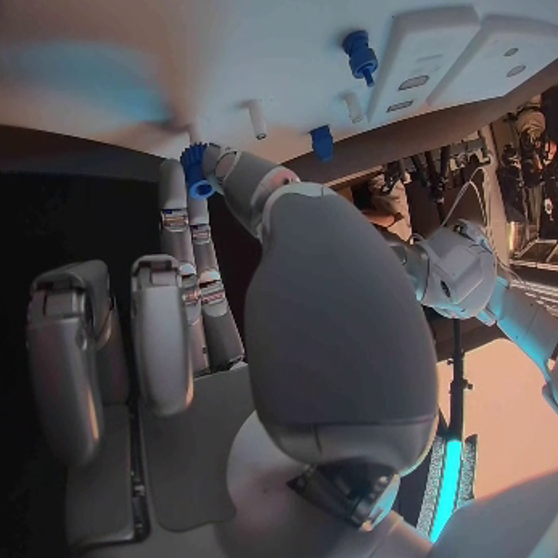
<question>How far is pixel 275,129 from where the picture was taken (inches)? Tell me briefly.</question>
<answer>Pixel 275,129 is at a depth of 6.3 inches.</answer>
<question>Who is nearer to the camera, pixel 147,126 or pixel 418,84? Tell me briefly.</question>
<answer>Pixel 147,126 and pixel 418,84 differ in depth, and the closer of them is pixel 147,126.</answer>
<question>From where this photo was taken, how far away is pixel 307,69 (inches)? Tell me briefly.</question>
<answer>From the lens, pixel 307,69 is about 3.8 inches away.</answer>
<question>Quick sanity check: pixel 245,73 more than 5 inches out from the camera? Reply YES or NO.</question>
<answer>NO</answer>
<question>If you measured straight from pixel 245,73 to pixel 362,74 with a ruler, what would you get (inches)? Tell me briefly.</question>
<answer>Measured in 3D, the distance from pixel 245,73 to pixel 362,74 is 2.3 inches.</answer>
<question>distance from pixel 418,84 to pixel 147,126 (inches)? Tell me briefly.</question>
<answer>The distance separating pixel 418,84 and pixel 147,126 is roughly 7.3 inches.</answer>
<question>How far from the camera would you say pixel 407,73 is (inches)? Tell me briefly.</question>
<answer>Along the camera's viewing axis, pixel 407,73 is 4.0 inches out.</answer>
<question>What is the direct line distance between pixel 407,73 and pixel 275,129 (inches)? Tell me briefly.</question>
<answer>Measured in 3D, the distance from pixel 407,73 to pixel 275,129 is 4.2 inches.</answer>
